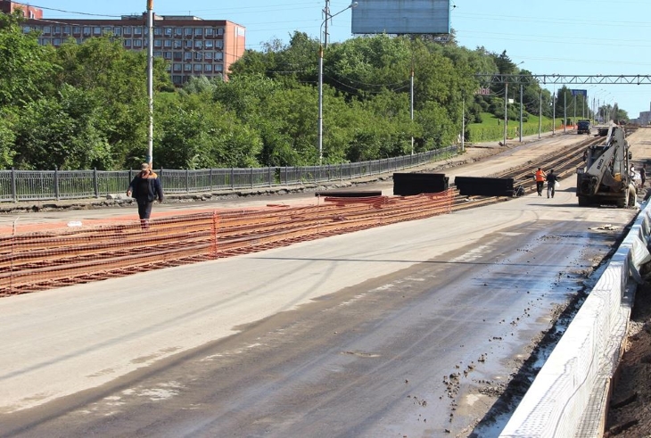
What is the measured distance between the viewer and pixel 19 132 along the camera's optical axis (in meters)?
37.3

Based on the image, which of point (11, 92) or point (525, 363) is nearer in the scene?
point (525, 363)

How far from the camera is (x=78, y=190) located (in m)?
35.9

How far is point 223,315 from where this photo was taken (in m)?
11.5

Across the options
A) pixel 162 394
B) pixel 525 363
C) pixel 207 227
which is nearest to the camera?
pixel 162 394

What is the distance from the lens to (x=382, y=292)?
46.0 feet

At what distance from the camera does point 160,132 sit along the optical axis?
4653cm

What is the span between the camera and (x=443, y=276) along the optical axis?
16141mm

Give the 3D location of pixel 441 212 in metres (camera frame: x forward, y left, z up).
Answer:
(36.28, -4.91, 0.26)

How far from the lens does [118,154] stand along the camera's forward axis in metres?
42.6

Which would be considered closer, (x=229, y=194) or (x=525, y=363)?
(x=525, y=363)

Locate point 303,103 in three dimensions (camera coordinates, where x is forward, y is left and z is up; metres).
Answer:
(64.50, 1.64, 8.70)

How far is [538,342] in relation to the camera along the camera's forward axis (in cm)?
1045

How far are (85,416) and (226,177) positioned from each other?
132ft

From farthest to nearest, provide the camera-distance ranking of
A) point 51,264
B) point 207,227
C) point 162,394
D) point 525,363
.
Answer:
point 207,227 > point 51,264 > point 525,363 > point 162,394

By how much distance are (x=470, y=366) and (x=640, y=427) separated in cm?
231

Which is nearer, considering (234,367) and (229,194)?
(234,367)

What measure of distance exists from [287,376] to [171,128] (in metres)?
40.1

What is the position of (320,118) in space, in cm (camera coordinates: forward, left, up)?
(5259, 30, 617)

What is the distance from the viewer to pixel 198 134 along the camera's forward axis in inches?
1864

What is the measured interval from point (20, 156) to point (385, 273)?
25.8 m

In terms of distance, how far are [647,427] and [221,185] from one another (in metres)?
40.5

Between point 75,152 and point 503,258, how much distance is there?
80.8 feet
